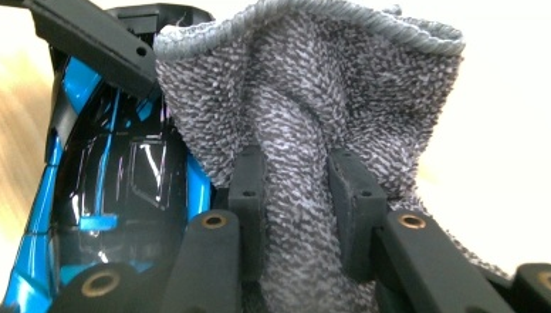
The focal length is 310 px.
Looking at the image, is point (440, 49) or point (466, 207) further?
point (466, 207)

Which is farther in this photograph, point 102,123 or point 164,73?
point 102,123

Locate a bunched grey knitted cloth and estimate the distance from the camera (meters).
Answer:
(321, 90), 0.078 meters

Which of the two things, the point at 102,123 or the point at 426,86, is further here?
the point at 102,123

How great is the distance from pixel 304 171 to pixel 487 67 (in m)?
0.119

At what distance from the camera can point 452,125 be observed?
13.2 centimetres

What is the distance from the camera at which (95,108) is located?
11.0cm

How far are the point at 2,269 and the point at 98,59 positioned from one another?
0.309ft

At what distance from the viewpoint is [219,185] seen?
0.089 metres

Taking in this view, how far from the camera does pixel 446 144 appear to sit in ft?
0.422

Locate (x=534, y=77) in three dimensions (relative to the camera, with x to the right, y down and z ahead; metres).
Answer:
(0.115, -0.035, 0.139)

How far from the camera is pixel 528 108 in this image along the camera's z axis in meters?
0.133

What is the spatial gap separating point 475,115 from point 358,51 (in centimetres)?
8.6

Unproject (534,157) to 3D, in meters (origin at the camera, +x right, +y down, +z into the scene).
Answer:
(0.103, 0.000, 0.125)

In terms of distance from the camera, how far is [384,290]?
0.063 m

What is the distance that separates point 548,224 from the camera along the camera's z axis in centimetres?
11.5

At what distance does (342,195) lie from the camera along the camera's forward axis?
7.1 centimetres

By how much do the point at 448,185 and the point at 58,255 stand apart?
13.9 cm
